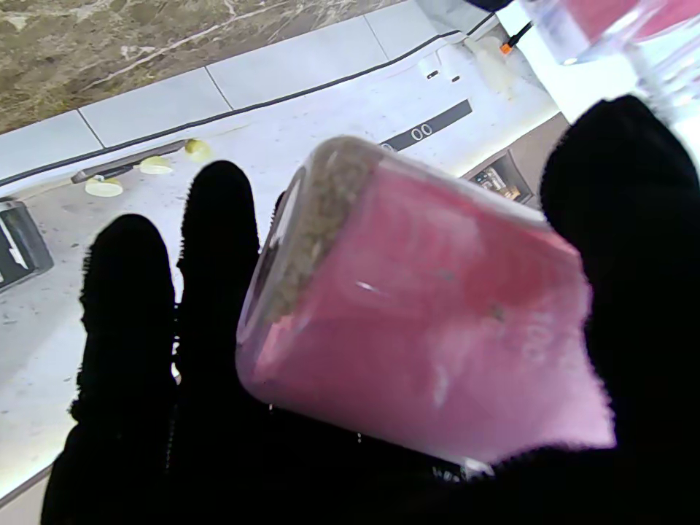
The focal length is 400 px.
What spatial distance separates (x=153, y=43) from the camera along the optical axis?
0.432m

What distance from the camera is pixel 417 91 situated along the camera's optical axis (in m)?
0.958

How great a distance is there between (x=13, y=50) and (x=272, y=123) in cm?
43.6

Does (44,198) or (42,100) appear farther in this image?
(44,198)

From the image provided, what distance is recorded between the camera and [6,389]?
16.95 inches

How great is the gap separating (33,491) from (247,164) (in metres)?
0.533

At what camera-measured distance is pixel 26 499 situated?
422mm

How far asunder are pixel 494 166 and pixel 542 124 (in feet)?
0.828

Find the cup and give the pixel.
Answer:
(427, 305)

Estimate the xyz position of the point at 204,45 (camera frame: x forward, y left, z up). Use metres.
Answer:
(0.495, 0.187, 0.278)

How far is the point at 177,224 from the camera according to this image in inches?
23.12

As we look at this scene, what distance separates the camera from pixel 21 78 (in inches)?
14.12

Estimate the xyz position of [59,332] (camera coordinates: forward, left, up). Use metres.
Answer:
(0.472, 0.365, -0.088)

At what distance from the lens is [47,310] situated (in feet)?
1.540

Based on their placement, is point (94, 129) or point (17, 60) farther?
point (94, 129)

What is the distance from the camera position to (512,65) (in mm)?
1162

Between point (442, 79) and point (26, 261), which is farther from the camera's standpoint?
point (442, 79)

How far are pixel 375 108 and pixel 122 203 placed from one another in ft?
1.848
